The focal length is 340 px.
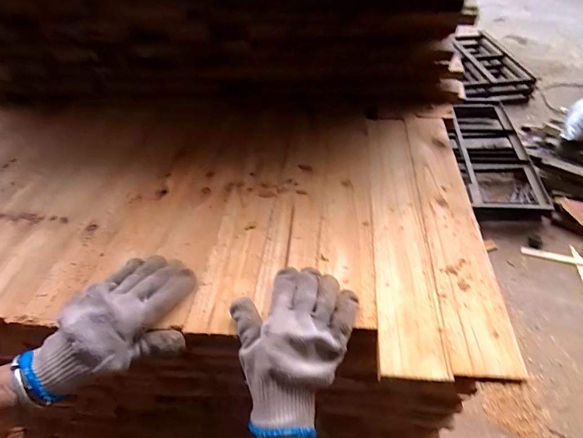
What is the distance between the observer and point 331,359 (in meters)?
0.339

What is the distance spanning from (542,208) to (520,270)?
1.520 ft

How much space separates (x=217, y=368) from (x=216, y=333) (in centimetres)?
10.1

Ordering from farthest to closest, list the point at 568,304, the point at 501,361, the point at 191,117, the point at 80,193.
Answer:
the point at 568,304, the point at 191,117, the point at 80,193, the point at 501,361

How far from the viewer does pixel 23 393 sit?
13.14 inches

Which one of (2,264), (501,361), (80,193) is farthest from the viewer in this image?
(80,193)

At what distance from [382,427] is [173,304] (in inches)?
16.43

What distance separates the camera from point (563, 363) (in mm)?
1771

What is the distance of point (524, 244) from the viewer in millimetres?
2316

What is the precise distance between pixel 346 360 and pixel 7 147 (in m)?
0.733

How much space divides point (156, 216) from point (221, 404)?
323mm

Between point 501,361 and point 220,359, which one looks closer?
point 501,361

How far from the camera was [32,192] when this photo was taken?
569 mm

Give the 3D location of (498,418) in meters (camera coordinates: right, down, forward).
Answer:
(1.060, 1.020, 1.621)

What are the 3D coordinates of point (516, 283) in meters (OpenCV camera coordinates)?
(1.489, 0.426, 2.134)

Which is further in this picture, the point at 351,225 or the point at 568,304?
the point at 568,304

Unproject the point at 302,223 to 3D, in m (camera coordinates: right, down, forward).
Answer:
(0.017, 0.007, 0.482)

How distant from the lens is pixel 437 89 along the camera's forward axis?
669 mm

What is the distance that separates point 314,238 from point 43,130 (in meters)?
0.737

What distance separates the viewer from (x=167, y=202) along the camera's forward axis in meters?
0.537

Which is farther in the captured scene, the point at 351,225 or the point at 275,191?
the point at 275,191

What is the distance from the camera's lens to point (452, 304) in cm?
37.1

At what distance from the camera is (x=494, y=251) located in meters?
2.281
